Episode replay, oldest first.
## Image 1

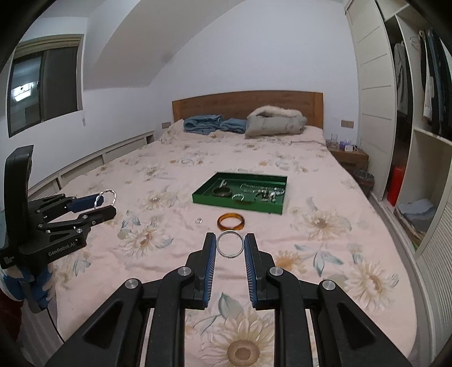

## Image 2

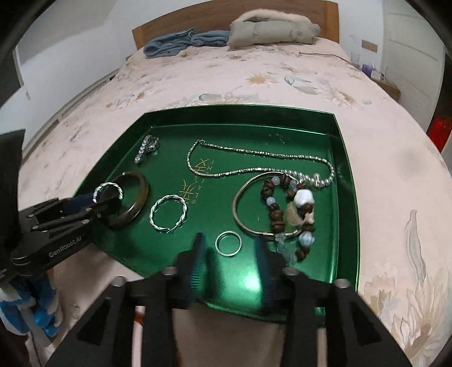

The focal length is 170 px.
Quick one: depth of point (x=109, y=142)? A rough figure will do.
0.3 meters
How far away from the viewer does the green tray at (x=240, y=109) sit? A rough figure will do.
0.2 meters
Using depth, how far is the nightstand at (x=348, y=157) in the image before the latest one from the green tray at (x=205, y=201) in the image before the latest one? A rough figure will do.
1.5 meters
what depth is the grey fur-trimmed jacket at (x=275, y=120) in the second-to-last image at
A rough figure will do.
1.4 meters
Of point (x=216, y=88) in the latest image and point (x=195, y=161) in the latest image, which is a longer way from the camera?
Point (x=216, y=88) in the latest image
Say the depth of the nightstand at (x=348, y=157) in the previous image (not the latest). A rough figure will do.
1.4 meters
